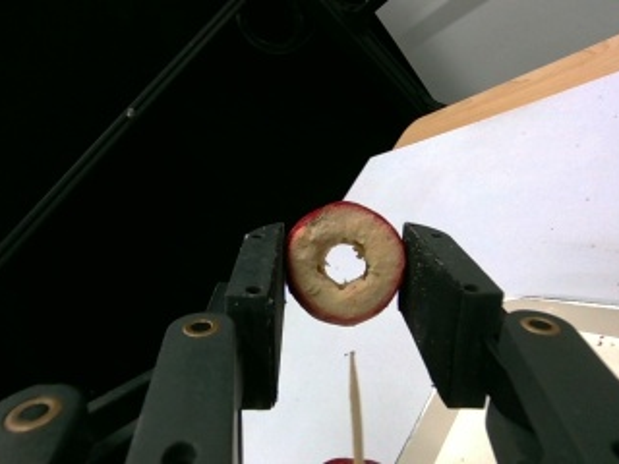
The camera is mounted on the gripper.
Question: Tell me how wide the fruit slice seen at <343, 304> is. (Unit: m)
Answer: Approximately 0.023m.

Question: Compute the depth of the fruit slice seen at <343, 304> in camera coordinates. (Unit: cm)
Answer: Approximately 8.0cm.

